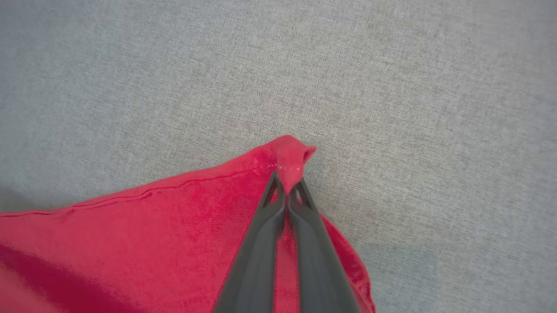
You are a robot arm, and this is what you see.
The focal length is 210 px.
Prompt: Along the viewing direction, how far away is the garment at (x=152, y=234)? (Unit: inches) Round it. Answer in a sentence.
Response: In camera coordinates, the garment at (x=152, y=234) has a depth of 6 inches.

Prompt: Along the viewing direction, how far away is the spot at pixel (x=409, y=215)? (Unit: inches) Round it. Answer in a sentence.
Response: In camera coordinates, the spot at pixel (x=409, y=215) has a depth of 5 inches.

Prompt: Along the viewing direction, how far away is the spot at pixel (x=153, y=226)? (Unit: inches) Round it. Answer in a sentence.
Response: In camera coordinates, the spot at pixel (x=153, y=226) has a depth of 6 inches.

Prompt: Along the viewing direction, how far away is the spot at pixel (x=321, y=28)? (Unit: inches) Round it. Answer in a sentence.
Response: In camera coordinates, the spot at pixel (x=321, y=28) has a depth of 6 inches.

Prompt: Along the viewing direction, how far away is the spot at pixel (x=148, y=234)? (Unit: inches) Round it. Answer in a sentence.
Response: In camera coordinates, the spot at pixel (x=148, y=234) has a depth of 6 inches.

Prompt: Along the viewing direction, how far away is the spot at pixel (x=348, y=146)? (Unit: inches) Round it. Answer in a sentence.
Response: In camera coordinates, the spot at pixel (x=348, y=146) has a depth of 5 inches.

